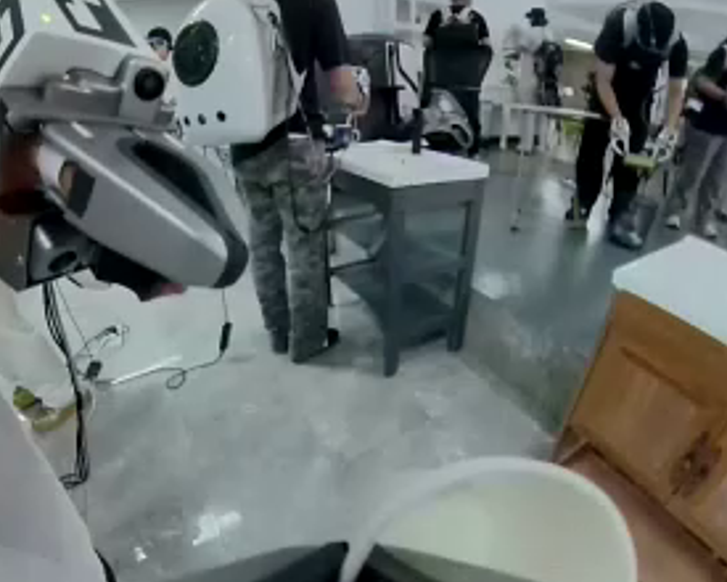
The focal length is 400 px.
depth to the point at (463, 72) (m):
2.48
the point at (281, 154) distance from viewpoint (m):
1.27
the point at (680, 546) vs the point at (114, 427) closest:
point at (680, 546)
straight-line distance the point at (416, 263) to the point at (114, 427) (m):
1.31
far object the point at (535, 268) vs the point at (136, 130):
point at (535, 268)
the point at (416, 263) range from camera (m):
1.52
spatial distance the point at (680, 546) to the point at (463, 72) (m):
2.72
